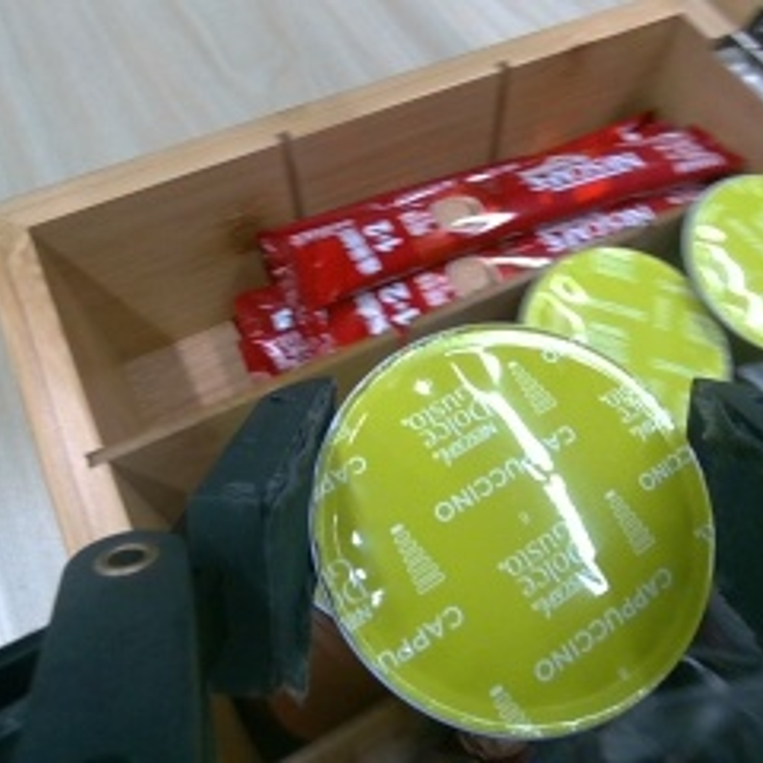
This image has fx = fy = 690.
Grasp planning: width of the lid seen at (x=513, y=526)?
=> My estimate is 4.4cm.
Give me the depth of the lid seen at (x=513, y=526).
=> I'd say 7.4cm.
